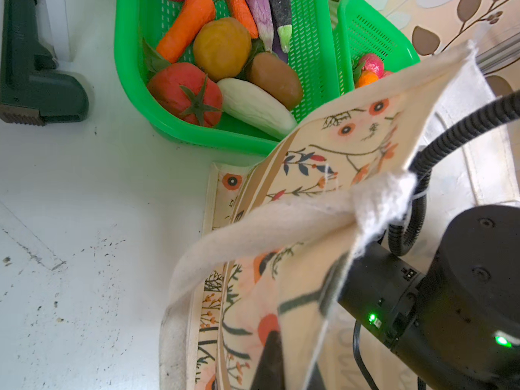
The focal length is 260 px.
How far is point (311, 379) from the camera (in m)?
0.068
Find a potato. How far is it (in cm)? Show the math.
Position in the image: (270, 74)
Edge pixels: (252, 61), (302, 97)
Size in pixels = √((302 − 252)² + (97 − 61)²) = 62 px
Physical size ≈ 8.3 cm
Depth = focal length × physical size / size in pixels = 260 × 8.3 / 62 = 34.8 cm
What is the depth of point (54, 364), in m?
0.217
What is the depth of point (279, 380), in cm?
6.5
